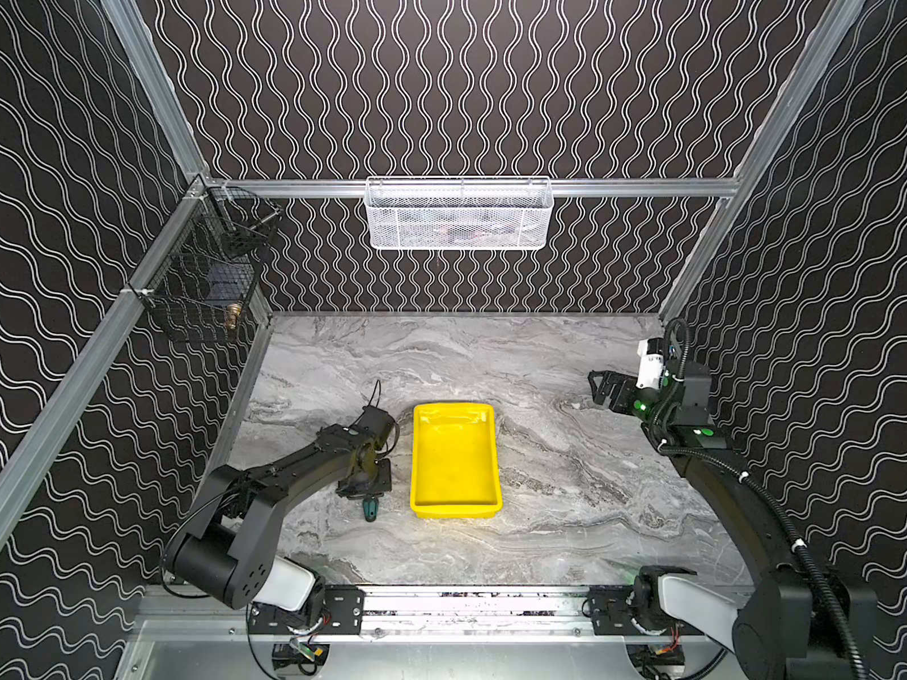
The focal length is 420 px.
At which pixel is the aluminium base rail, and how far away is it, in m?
(393, 614), 0.771 m
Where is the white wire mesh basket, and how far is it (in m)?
(426, 213), 0.614 m
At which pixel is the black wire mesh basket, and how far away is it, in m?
(208, 277), 0.925 m
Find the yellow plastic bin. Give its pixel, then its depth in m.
(456, 467), 0.927 m
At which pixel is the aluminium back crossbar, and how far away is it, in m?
(216, 189), 0.931 m
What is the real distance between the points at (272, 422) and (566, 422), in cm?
70.2
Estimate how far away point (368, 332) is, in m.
1.189
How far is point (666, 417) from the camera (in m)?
0.630
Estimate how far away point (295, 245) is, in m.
1.096
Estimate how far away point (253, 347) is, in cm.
122.0
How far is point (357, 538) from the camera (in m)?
0.850
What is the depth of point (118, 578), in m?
0.715
